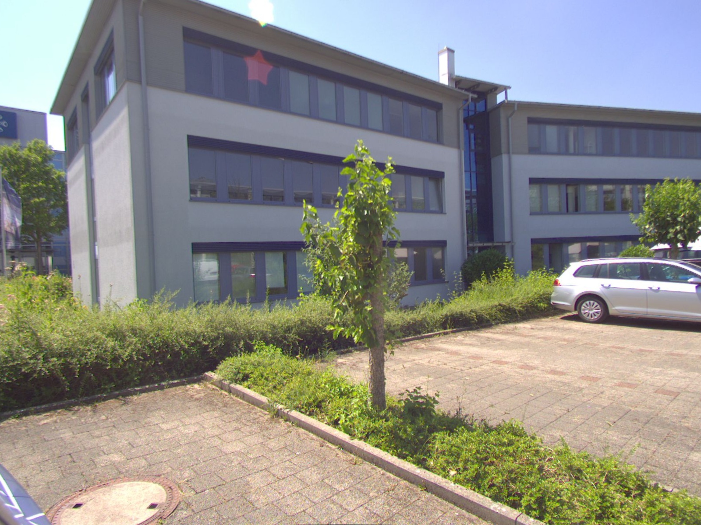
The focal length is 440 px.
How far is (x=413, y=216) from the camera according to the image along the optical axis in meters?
19.5

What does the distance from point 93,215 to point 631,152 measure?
1126 inches

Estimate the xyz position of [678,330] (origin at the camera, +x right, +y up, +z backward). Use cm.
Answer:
(659, -132, -885)

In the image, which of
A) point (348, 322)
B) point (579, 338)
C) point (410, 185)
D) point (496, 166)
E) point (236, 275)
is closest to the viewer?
point (348, 322)

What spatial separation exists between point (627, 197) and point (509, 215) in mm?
12600

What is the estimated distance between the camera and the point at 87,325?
5.29 metres

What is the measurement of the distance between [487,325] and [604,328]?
238cm

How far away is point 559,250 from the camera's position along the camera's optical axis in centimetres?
2497

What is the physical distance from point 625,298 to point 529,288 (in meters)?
2.40

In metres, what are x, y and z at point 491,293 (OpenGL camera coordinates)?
(3.45, -0.73, -10.70)

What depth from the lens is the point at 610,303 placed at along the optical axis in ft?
32.0

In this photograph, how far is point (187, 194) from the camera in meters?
13.2

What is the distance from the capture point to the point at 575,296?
10279 millimetres

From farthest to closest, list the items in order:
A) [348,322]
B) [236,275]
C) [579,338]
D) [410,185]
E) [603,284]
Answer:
[410,185], [236,275], [603,284], [579,338], [348,322]

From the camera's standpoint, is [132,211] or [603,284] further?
[132,211]

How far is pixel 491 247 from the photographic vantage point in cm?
2001

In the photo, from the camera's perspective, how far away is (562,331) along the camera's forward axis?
28.9ft

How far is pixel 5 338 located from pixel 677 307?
1110cm

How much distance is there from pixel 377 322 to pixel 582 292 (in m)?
5.47

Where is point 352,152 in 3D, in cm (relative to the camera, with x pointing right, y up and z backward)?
(2, 87, -355)

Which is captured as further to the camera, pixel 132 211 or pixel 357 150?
pixel 132 211

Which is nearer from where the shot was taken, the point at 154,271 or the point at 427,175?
the point at 154,271

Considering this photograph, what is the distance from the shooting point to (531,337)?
27.1 ft
